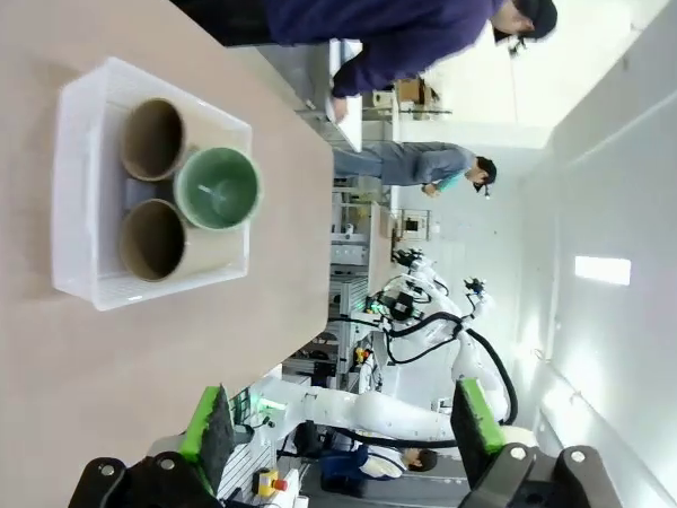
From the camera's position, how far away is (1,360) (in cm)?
22.9

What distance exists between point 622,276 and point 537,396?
211.0 centimetres

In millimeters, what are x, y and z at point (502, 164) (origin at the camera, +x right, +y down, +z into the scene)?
(2121, -1165, 4929)

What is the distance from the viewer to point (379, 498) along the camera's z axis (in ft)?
9.50

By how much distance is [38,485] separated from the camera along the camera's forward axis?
245 millimetres

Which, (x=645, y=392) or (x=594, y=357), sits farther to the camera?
(x=594, y=357)

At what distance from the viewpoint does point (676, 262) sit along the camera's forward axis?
1.97 m

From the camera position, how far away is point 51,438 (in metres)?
0.27

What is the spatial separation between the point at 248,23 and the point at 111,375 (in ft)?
2.72

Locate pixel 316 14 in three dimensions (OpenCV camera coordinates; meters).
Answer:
(-0.043, -0.524, 0.789)

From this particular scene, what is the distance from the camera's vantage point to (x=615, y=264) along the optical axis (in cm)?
282.7

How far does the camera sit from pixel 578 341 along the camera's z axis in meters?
3.36

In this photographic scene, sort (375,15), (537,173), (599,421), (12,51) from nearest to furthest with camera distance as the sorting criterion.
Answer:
(12,51)
(375,15)
(599,421)
(537,173)

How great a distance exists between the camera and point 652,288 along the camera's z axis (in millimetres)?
2242

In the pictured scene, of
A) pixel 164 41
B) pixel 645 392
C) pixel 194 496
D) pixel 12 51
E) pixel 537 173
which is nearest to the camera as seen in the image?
pixel 194 496

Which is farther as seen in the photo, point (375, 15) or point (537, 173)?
point (537, 173)

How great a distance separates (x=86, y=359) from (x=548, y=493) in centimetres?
37.9

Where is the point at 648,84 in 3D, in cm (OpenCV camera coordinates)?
(229.3, -127.0, 221.7)

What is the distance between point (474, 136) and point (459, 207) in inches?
42.86

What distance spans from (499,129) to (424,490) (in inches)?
154.75

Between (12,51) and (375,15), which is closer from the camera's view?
(12,51)

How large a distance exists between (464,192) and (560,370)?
2.68m

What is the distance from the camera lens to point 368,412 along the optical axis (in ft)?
3.40
